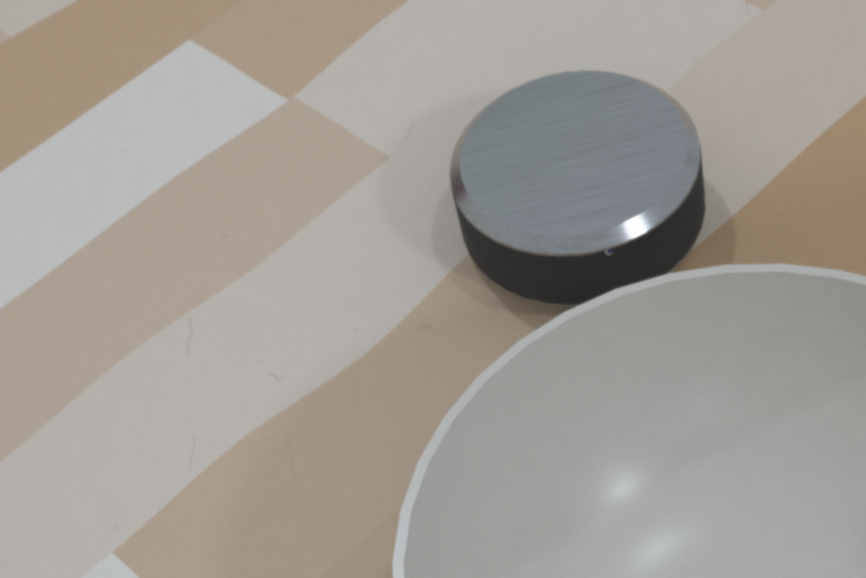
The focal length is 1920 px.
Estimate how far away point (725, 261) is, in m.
0.648
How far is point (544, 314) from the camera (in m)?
0.646
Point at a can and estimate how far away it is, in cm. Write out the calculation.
Position in the image: (578, 186)
Opposite edges: (460, 224), (699, 144)
Apparent size = sqrt((699 - 460)**2 + (224 - 144)**2) = 252 px
Real size ~ 8.4 cm
Depth = focal length * real size / apparent size = 1920 * 8.4 / 252 = 64.0 cm
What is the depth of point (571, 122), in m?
0.653
